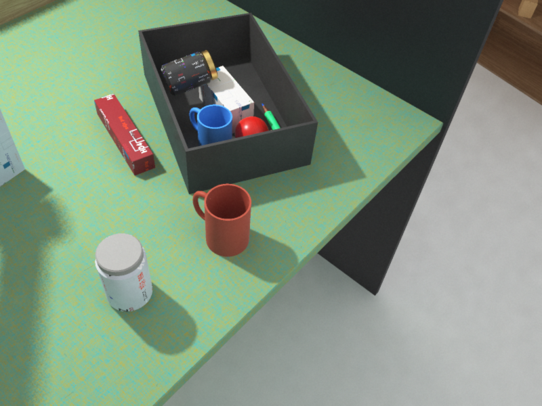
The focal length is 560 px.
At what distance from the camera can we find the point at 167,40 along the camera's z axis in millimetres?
1254

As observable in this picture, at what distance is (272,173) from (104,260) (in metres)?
0.417

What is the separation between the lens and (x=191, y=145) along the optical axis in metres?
1.174

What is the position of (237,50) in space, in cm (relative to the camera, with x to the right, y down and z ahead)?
(-8.1, -36.7, 134.6)

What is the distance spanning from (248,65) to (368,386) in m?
1.005

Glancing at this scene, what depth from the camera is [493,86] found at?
262.1cm

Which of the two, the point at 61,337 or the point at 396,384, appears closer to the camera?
the point at 61,337

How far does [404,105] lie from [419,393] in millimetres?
893

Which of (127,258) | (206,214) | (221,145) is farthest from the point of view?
(221,145)

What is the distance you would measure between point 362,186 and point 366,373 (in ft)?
2.631

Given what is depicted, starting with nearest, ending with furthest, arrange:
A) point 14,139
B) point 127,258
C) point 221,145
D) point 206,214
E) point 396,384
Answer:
point 127,258 < point 206,214 < point 221,145 < point 14,139 < point 396,384

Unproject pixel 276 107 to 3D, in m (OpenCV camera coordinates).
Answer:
(0.013, -0.214, 1.261)

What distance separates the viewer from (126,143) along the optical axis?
1.113m

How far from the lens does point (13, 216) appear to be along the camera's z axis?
1.035 metres

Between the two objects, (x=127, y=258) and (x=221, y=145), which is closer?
(x=127, y=258)

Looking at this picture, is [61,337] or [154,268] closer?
[61,337]

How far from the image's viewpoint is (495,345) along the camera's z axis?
1.793m

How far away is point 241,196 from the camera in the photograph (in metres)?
0.985

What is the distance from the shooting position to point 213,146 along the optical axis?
1.017 meters

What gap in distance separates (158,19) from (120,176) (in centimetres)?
54.3

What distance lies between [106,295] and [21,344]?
0.490ft

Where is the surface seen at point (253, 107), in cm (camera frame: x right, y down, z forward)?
(-3.8, -20.0, 117.9)

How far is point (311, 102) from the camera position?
128.6cm
